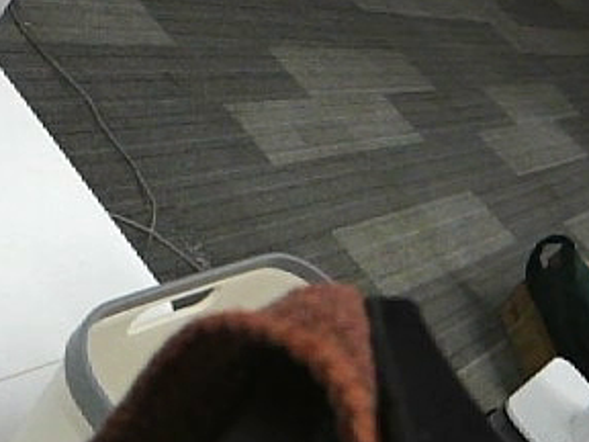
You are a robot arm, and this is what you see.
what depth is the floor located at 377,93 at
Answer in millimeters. 3659 mm
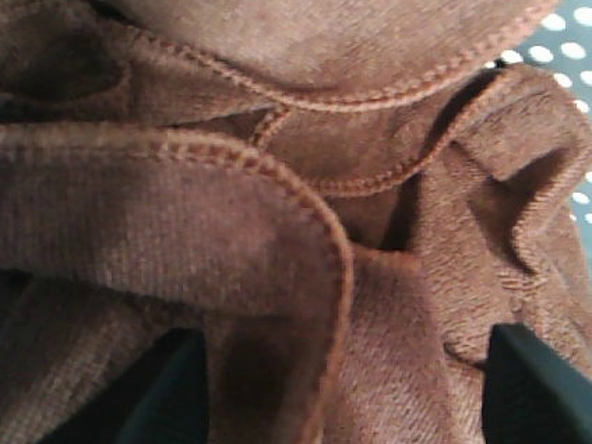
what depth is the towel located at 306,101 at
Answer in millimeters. 145 mm
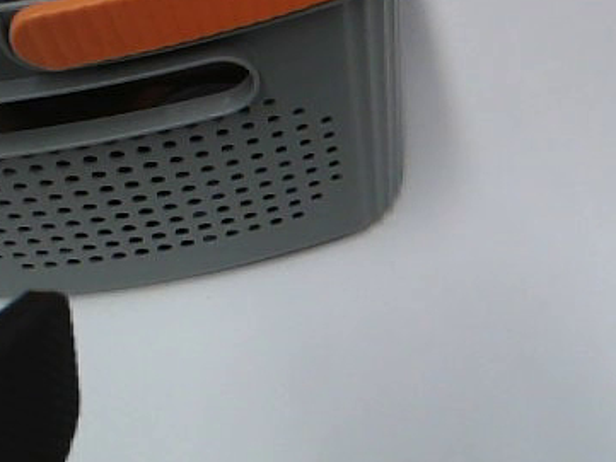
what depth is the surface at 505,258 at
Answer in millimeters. 410 mm
